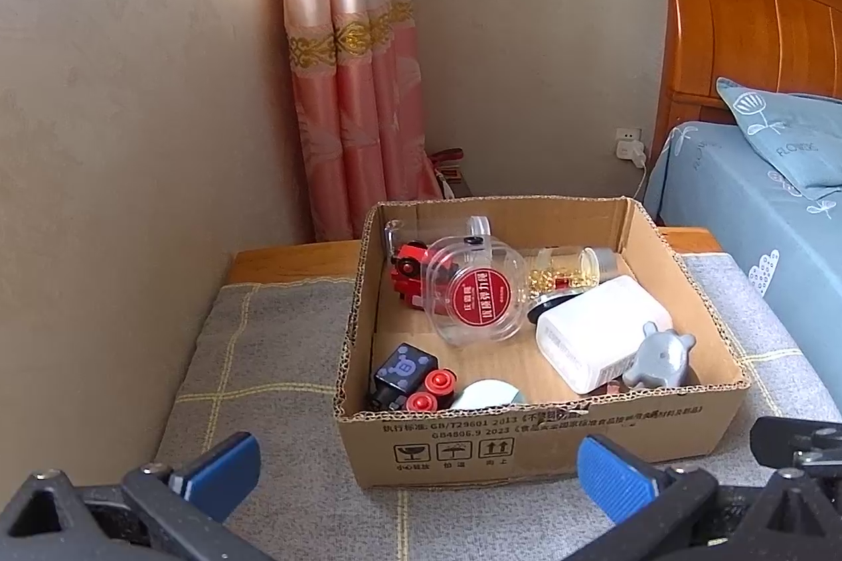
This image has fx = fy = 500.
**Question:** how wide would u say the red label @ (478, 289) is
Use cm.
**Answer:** It's about 5 cm across.

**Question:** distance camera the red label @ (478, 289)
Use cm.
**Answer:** 35 cm.

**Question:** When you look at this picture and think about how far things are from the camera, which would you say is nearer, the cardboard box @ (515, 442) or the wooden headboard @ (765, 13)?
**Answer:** The cardboard box.

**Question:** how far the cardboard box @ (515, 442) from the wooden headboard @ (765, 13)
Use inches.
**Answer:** Approximately 59 in.

